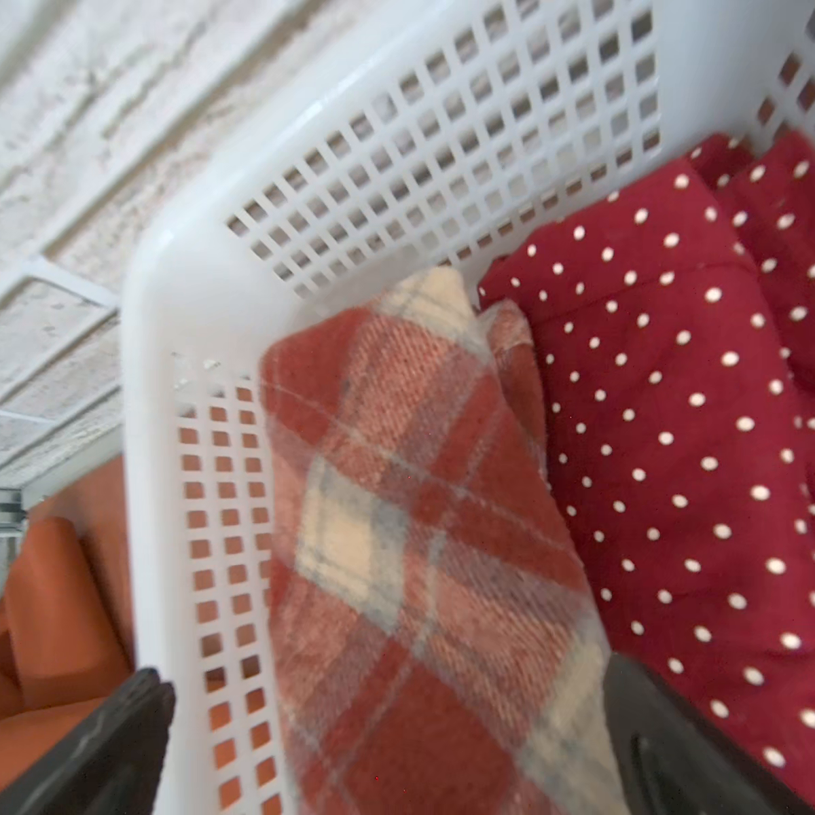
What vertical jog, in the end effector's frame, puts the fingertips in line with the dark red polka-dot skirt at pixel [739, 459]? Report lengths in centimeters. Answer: 2.2cm up
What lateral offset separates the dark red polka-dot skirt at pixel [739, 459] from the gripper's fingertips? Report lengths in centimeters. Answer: 9.5cm right
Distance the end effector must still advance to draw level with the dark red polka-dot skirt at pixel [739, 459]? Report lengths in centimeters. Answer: 4.5cm
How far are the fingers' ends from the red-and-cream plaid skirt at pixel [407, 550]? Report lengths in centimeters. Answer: 5.0cm
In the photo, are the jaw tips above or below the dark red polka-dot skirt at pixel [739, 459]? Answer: below
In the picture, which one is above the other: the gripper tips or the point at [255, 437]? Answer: the point at [255, 437]
